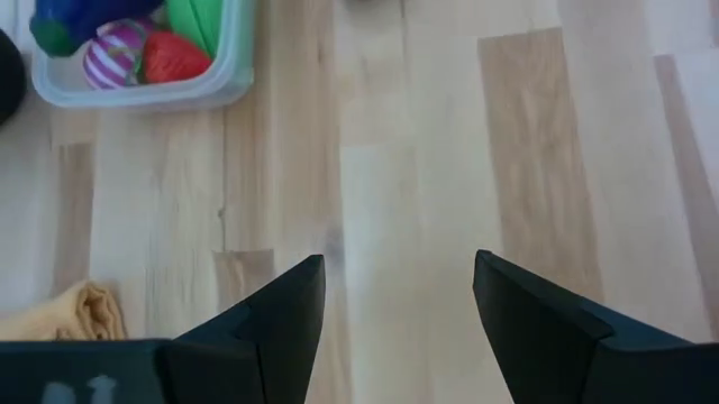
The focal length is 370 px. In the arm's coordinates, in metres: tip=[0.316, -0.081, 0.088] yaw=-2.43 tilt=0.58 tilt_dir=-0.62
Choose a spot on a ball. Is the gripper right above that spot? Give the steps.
Ball: at (114, 52)
Where the gripper would land: (409, 277)
Gap right in the picture: about -0.158 m
Gap up in the picture: about 0.122 m
Picture right, in the arm's axes = (cos(yaw), sin(yaw)) = (cos(-2.43), sin(-2.43)) = (-0.757, -0.653)
Picture up, in the arm's axes = (-sin(yaw), cos(yaw)) = (0.653, -0.757)
Move = gap right * picture right + gap up * picture up = -0.158 * (-0.757, -0.653) + 0.122 * (0.653, -0.757) = (0.199, 0.011) m
Goal = tip + move = (0.316, -0.081) + (0.199, 0.011) = (0.515, -0.070) m
Length of the move = sqrt(0.199^2 + 0.011^2) = 0.199 m
Lined up (within 0.02 m)? 0.199 >= 0.02, so no
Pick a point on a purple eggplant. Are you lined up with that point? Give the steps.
Purple eggplant: at (65, 21)
Where the gripper would land: (409, 277)
Gap right in the picture: about -0.174 m
Gap up in the picture: about 0.130 m
Picture right, in the arm's axes = (cos(yaw), sin(yaw)) = (cos(-2.43), sin(-2.43)) = (-0.757, -0.653)
Picture up, in the arm's axes = (-sin(yaw), cos(yaw)) = (0.653, -0.757)
Move = gap right * picture right + gap up * picture up = -0.174 * (-0.757, -0.653) + 0.130 * (0.653, -0.757) = (0.217, 0.015) m
Goal = tip + move = (0.316, -0.081) + (0.217, 0.015) = (0.533, -0.066) m
Length of the move = sqrt(0.217^2 + 0.015^2) = 0.218 m
Lined up (within 0.02 m)? 0.218 >= 0.02, so no
